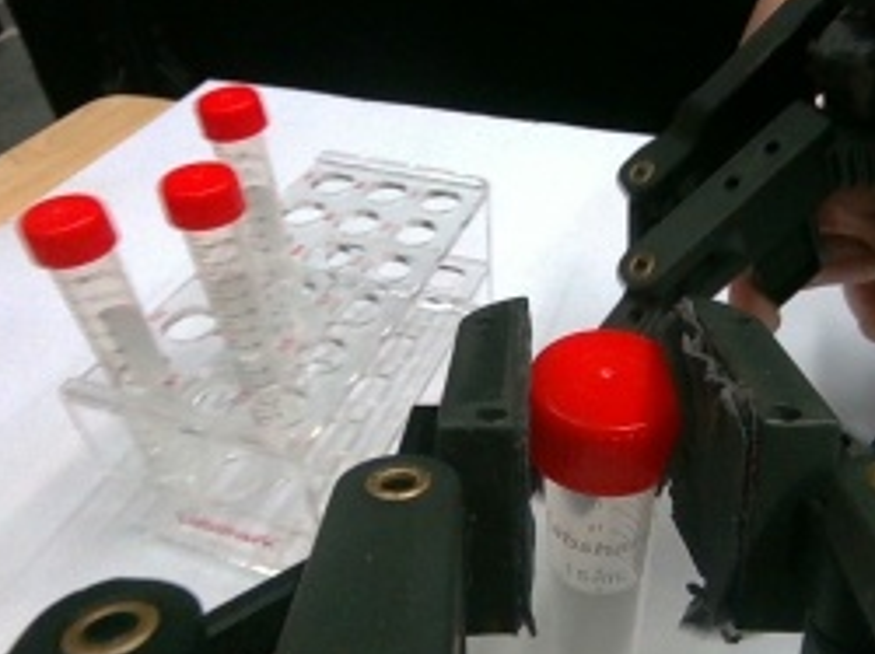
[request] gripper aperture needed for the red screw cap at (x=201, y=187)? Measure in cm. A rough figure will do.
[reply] Something like 2 cm.
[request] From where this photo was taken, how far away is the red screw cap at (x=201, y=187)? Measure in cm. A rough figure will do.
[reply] I'd say 20 cm.
